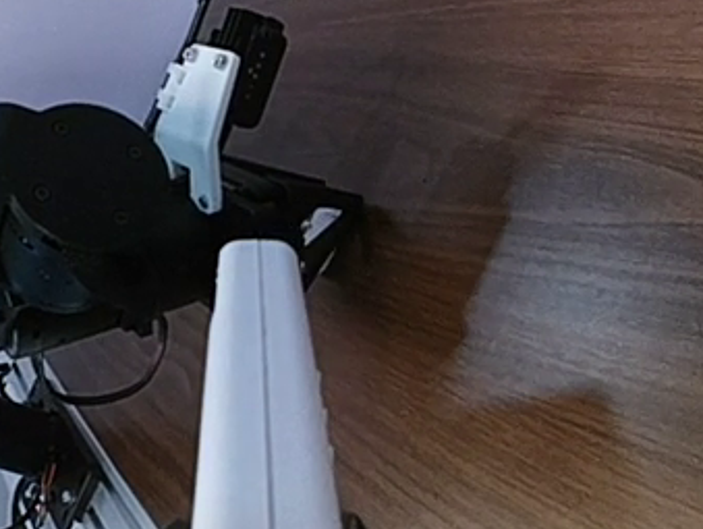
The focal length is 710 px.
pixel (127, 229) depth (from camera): 21.7 cm
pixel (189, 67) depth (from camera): 31.1 cm
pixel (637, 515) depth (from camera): 22.8 cm
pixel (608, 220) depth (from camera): 28.0 cm
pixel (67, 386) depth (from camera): 61.3 cm
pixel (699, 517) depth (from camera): 21.1 cm
